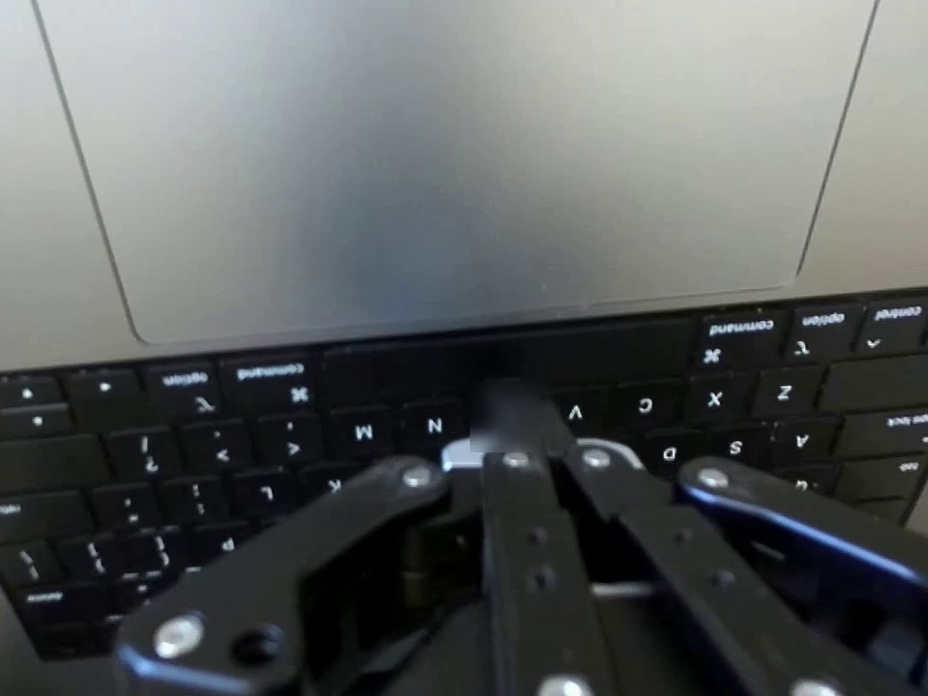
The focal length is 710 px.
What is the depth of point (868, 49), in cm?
14.5
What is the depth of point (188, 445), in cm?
18.7
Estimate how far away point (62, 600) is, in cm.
21.6
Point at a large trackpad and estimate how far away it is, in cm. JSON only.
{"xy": [375, 162], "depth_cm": 15.0}
